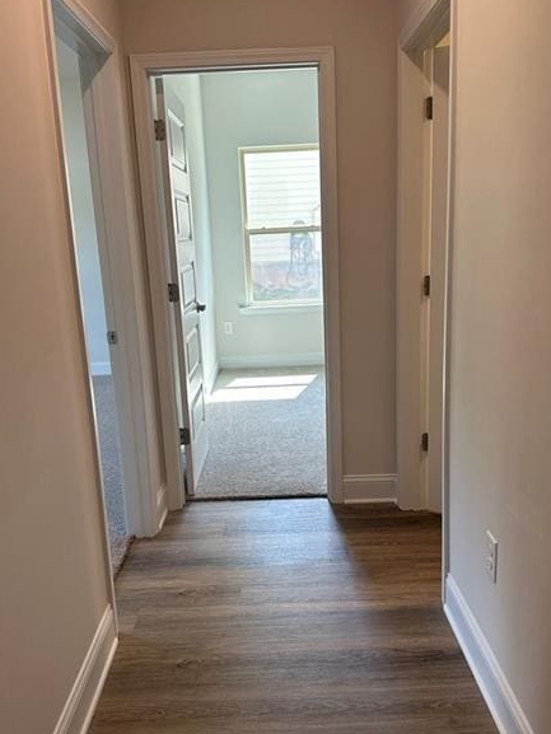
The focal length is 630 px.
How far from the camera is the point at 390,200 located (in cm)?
279

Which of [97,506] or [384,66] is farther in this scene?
[384,66]

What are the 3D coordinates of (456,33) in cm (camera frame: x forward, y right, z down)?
(184, 51, -94)

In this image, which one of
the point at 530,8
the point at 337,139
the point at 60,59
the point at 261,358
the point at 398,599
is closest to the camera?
the point at 530,8

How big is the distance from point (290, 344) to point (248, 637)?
4.36 meters

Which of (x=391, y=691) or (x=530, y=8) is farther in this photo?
(x=391, y=691)

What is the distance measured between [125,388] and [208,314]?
3.07 metres

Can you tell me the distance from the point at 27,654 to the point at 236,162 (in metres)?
5.31

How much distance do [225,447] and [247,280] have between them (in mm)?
2699

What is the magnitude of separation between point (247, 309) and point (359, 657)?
456 cm

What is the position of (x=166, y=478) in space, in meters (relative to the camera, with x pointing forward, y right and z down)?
(3.07, -0.53, 0.55)

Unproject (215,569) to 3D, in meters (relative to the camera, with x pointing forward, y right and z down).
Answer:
(2.56, -0.24, 0.83)

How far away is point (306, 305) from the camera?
625cm

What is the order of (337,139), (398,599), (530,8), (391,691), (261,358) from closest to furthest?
1. (530,8)
2. (391,691)
3. (398,599)
4. (337,139)
5. (261,358)

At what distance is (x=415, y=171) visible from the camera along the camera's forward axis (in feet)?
8.83

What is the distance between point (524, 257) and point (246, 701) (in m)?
1.44

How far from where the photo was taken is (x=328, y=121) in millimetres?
2714

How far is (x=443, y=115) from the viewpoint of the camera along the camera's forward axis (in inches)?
103

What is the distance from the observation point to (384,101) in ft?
8.89

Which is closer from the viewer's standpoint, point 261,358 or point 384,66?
point 384,66

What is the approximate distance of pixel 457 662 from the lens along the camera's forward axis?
1.95 m

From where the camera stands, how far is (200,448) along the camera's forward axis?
140 inches

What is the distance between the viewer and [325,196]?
2769 millimetres
